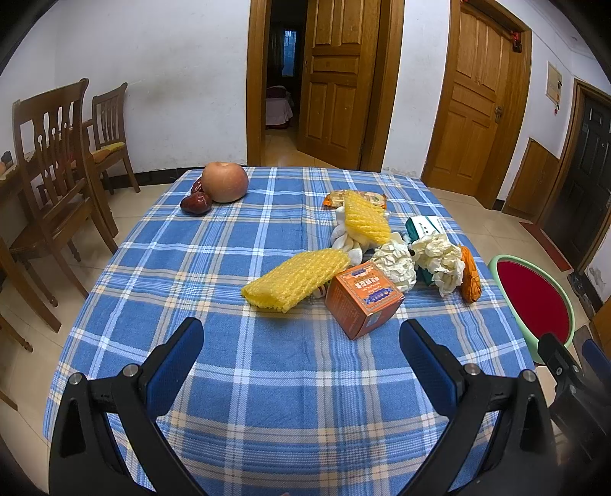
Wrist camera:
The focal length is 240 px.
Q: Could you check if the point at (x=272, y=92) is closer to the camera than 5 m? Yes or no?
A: Yes.
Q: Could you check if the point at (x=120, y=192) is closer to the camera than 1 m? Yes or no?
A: No.
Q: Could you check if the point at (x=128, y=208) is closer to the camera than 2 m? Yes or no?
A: Yes.
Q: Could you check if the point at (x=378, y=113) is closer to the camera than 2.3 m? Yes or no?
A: Yes.
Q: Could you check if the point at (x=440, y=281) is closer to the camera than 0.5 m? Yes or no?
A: Yes.
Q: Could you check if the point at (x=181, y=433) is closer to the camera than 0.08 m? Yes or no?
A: No.
